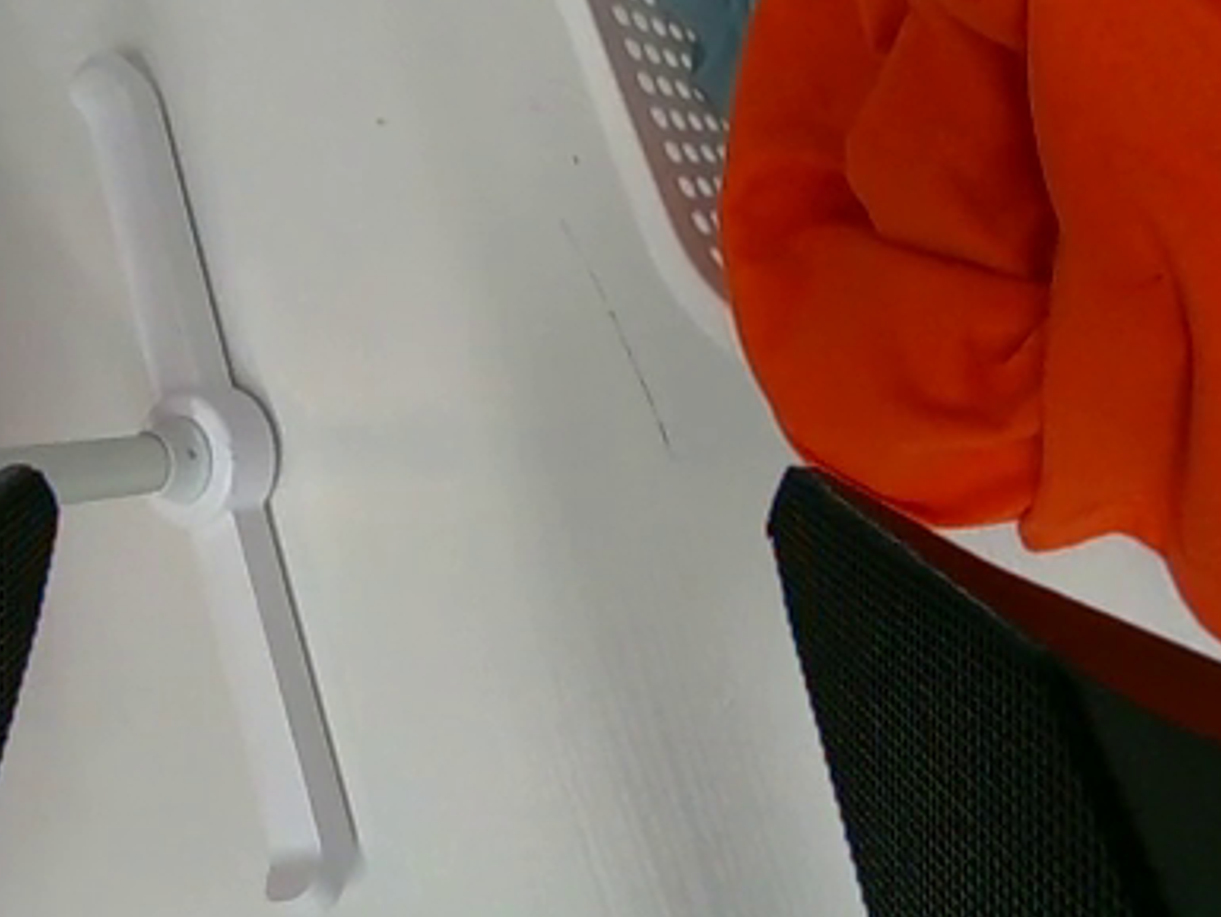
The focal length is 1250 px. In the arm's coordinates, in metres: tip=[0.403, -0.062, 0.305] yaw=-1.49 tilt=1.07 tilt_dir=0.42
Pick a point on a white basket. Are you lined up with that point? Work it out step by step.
White basket: at (661, 131)
Spot straight below the gripper: (902, 444)
Error right in the picture: about -0.049 m
Error up in the picture: about 0.091 m
Picture right, in the arm's axes = (cos(yaw), sin(yaw)) = (cos(-1.49), sin(-1.49)) = (0.081, -0.997)
Picture up, in the arm's axes = (-sin(yaw), cos(yaw)) = (0.997, 0.081)
Move = error right * picture right + error up * picture up = -0.049 * (0.081, -0.997) + 0.091 * (0.997, 0.081) = (0.087, 0.056) m
Goal = tip + move = (0.403, -0.062) + (0.087, 0.056) = (0.490, -0.006) m
Length of the move = sqrt(0.087^2 + 0.056^2) = 0.103 m
Lined up (within 0.02 m)? 0.103 >= 0.02, so no
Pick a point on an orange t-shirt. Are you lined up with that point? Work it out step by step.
Orange t-shirt: at (1079, 191)
Spot straight below the gripper: (902, 444)
Error right in the picture: about 0.063 m
Error up in the picture: about 0.052 m
Picture right, in the arm's axes = (cos(yaw), sin(yaw)) = (cos(-1.49), sin(-1.49)) = (0.081, -0.997)
Picture up, in the arm's axes = (-sin(yaw), cos(yaw)) = (0.997, 0.081)
Move = error right * picture right + error up * picture up = 0.063 * (0.081, -0.997) + 0.052 * (0.997, 0.081) = (0.057, -0.059) m
Goal = tip + move = (0.403, -0.062) + (0.057, -0.059) = (0.460, -0.121) m
Length of the move = sqrt(0.057^2 + (-0.059)^2) = 0.082 m
Lined up (within 0.02 m)? 0.082 >= 0.02, so no
